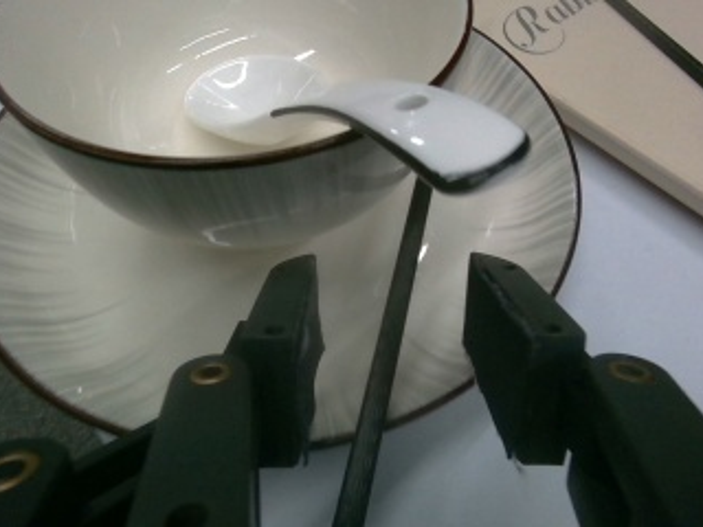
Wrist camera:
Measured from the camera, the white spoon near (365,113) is 8.3 centimetres away.
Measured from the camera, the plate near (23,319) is 12.5 centimetres away.
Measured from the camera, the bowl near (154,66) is 14.9 centimetres away.
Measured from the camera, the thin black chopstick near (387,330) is 11.1 centimetres away.
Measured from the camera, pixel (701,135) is 19.4 centimetres away.
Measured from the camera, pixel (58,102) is 12.0 centimetres away.
